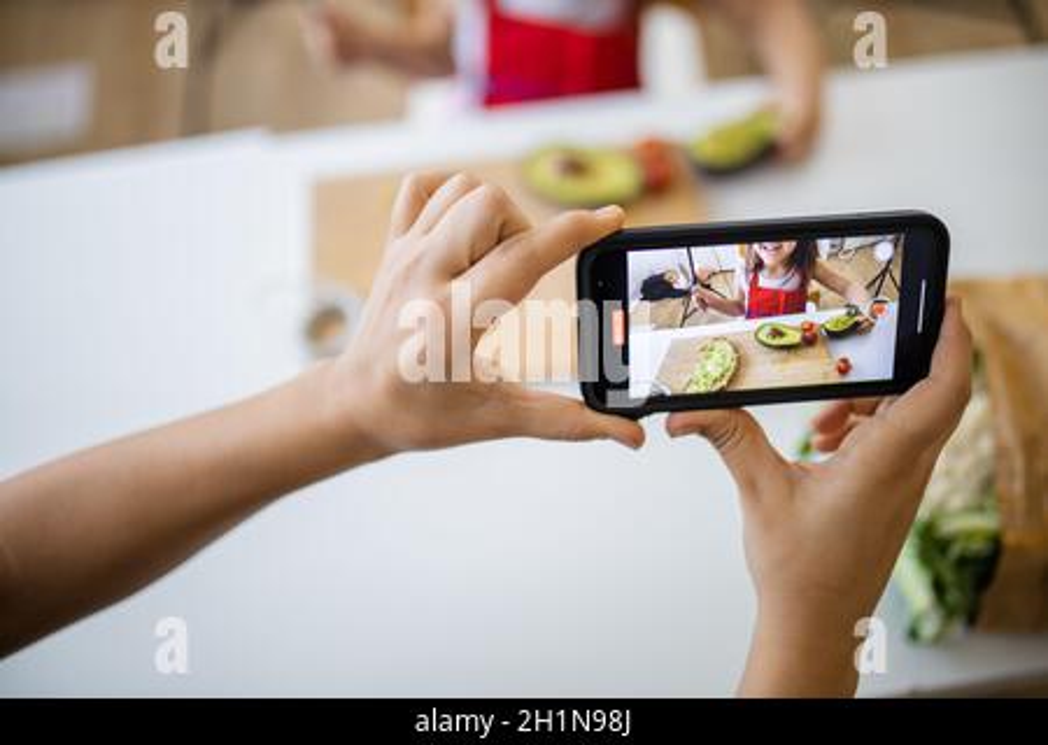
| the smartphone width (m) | 0.082 |
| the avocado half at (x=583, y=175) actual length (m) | 0.080 |
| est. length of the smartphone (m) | 0.169 |
